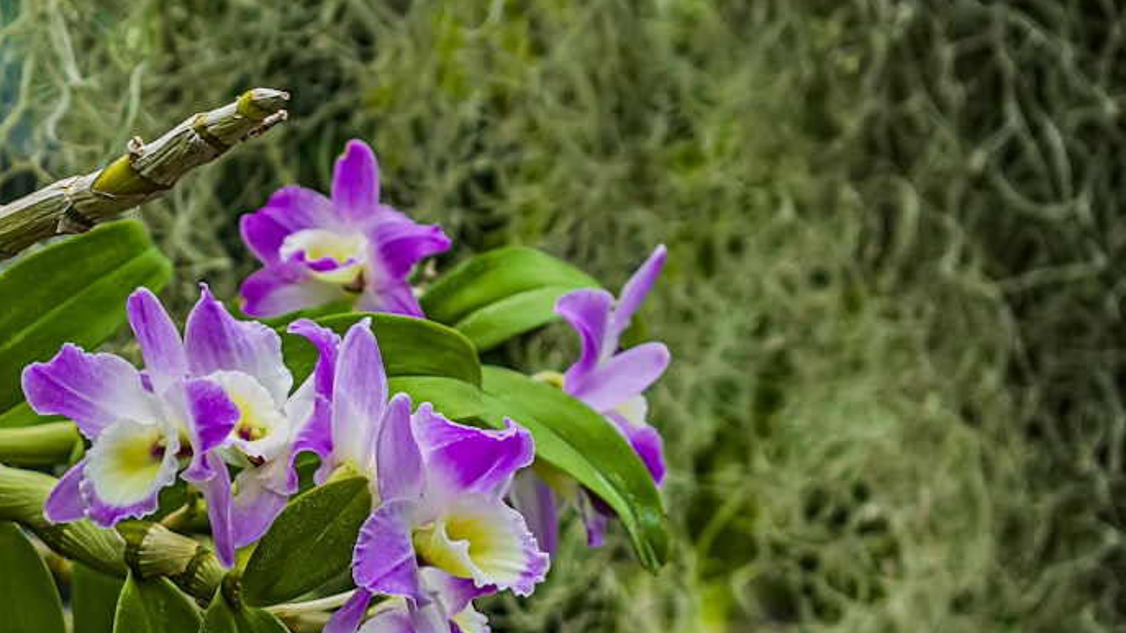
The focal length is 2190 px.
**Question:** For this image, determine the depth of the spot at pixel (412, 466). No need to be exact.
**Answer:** 57 centimeters

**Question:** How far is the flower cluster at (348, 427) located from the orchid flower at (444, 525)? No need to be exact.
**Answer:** 4 centimeters

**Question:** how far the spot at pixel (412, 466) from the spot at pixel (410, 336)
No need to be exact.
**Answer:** 9 centimeters

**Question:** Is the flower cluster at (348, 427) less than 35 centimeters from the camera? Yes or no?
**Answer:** No

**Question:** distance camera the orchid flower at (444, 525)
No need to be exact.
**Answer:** 58 centimeters

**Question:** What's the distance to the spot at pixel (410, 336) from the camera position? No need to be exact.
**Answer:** 65 centimeters

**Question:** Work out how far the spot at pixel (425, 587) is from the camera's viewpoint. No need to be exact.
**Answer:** 57 centimeters

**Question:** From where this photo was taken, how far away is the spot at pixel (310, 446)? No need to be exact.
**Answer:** 59 centimeters

